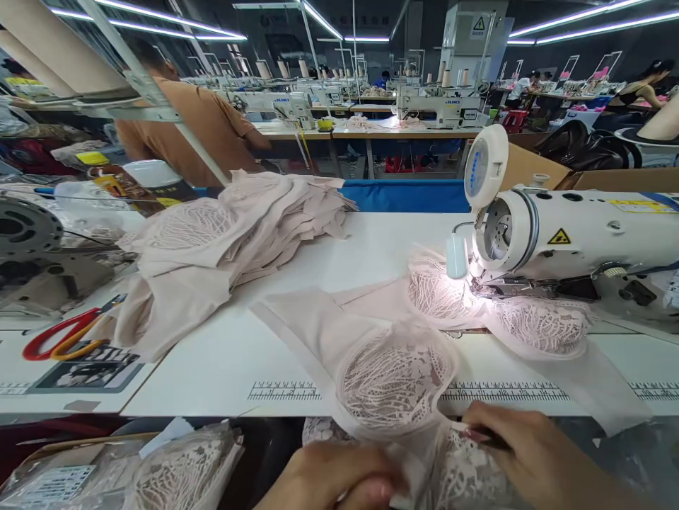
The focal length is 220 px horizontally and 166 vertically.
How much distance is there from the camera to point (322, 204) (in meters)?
0.512

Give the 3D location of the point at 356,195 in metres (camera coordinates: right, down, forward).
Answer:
(0.071, -0.289, 0.829)

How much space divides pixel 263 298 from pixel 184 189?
1.124 feet

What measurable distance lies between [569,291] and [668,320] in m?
0.136

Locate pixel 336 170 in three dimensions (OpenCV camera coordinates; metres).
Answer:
(-0.005, -1.005, 2.084)

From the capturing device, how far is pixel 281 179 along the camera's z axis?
1.591 ft

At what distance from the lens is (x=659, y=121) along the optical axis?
0.245 m

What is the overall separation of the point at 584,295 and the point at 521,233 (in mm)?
341

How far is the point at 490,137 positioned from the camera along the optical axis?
19.0 centimetres

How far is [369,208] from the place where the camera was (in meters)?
0.837

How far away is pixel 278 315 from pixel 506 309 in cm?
37.4

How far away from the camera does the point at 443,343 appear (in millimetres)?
298

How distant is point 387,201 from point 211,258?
0.633 meters

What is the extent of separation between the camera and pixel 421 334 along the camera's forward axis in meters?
0.309

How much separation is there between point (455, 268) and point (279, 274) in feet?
1.090

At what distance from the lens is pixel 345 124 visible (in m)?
1.568

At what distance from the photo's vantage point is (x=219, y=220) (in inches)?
15.87

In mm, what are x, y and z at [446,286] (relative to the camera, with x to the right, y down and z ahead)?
(177, 69, 340)
